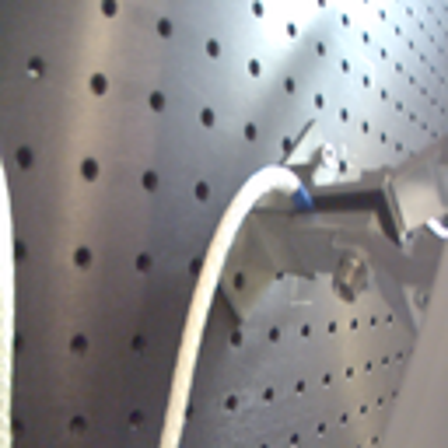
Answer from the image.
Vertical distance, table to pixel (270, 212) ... 0.016 m
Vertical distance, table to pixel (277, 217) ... 0.019 m
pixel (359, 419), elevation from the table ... 0.000 m
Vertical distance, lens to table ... 0.133 m
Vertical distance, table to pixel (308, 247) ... 0.047 m
